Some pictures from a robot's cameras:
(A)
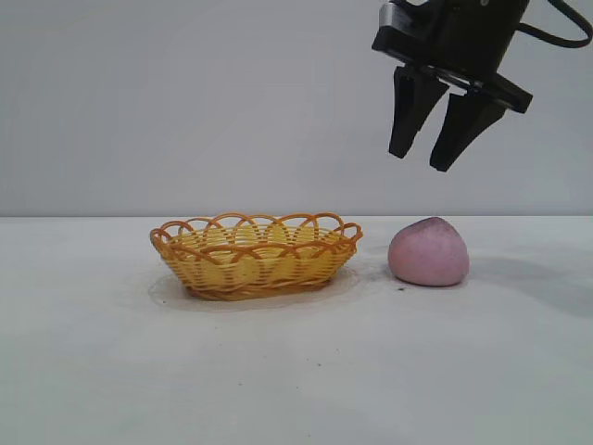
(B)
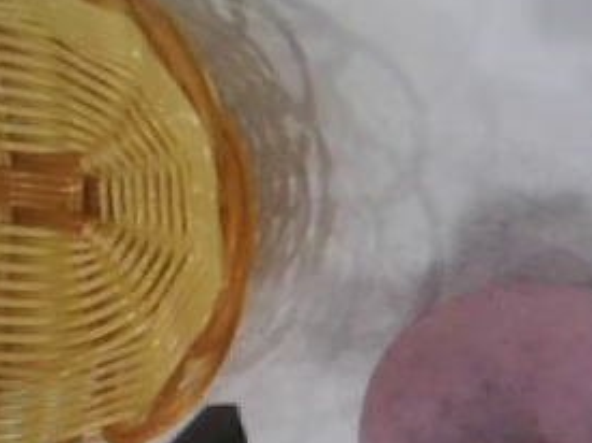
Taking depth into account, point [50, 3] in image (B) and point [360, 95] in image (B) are 0.062 m apart.
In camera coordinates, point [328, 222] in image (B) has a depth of 0.233 m.
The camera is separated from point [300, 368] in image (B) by 0.239 m.
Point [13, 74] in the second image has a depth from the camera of 0.242 m.
